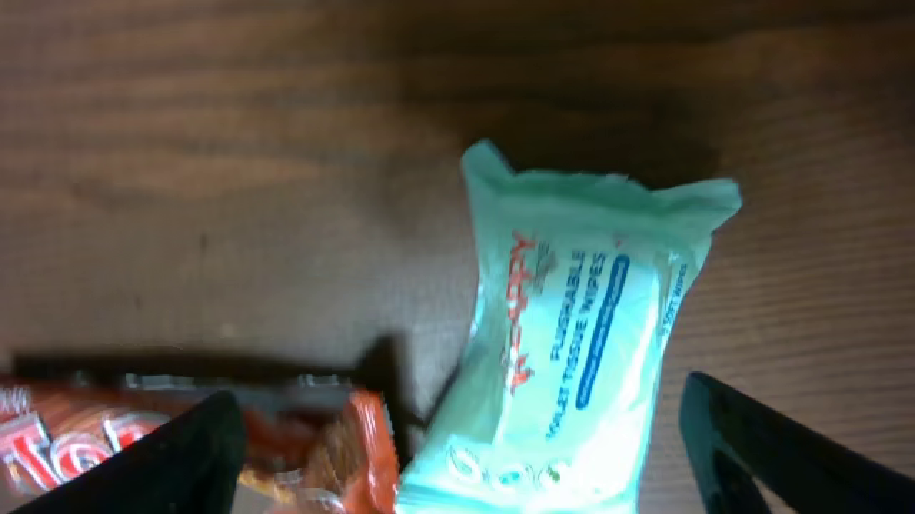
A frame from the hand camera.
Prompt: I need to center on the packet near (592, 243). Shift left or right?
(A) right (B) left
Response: (A)

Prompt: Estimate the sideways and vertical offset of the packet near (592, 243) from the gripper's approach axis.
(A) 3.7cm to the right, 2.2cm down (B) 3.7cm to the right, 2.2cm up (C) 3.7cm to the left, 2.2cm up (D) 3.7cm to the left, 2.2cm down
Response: (B)

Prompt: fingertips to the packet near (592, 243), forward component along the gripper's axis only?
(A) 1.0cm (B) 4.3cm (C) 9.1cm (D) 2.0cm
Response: (B)

